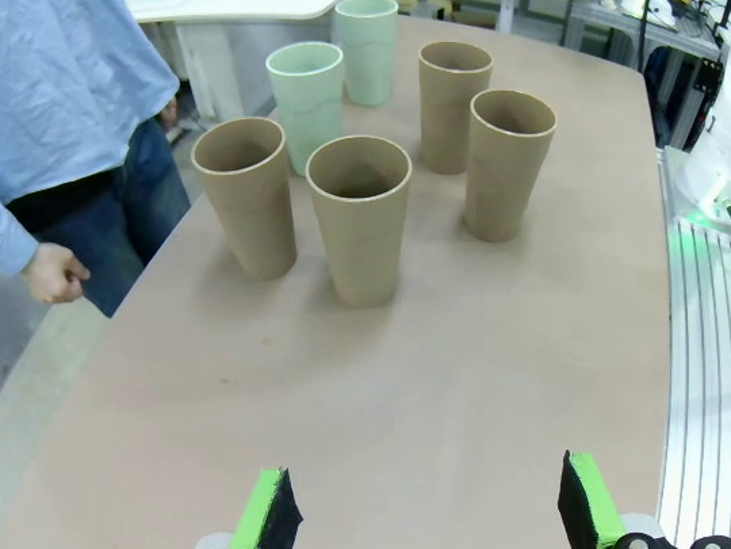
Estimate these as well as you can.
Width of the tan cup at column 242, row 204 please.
To grasp the tan cup at column 242, row 204, the gripper must open about 2.8 in.
